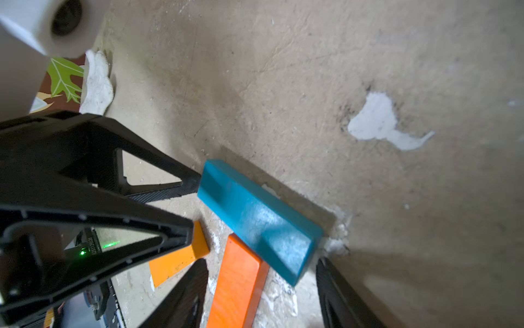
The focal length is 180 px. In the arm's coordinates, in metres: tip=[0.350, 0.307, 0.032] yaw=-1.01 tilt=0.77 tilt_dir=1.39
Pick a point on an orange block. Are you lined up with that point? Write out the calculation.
Orange block: pixel (235, 283)
Going straight down, the gripper lands at: (269, 262)
Gap right in the picture ≈ -0.027 m
Gap up in the picture ≈ -0.021 m
Picture right, in the arm's axes = (cos(yaw), sin(yaw)) = (cos(-1.01), sin(-1.01)) = (0.532, -0.847)
Picture up, in the arm's axes = (-sin(yaw), cos(yaw)) = (0.847, 0.532)
Move = gap right × picture right + gap up × picture up = -0.027 × (0.532, -0.847) + (-0.021) × (0.847, 0.532) = (-0.032, 0.012) m
Goal = tip + move = (0.350, 0.307) + (-0.032, 0.012) = (0.318, 0.319) m
Distance to move = √((-0.032)² + 0.012²) = 0.034 m
Lined up (within 0.02 m)? 0.034 ≥ 0.02, so no
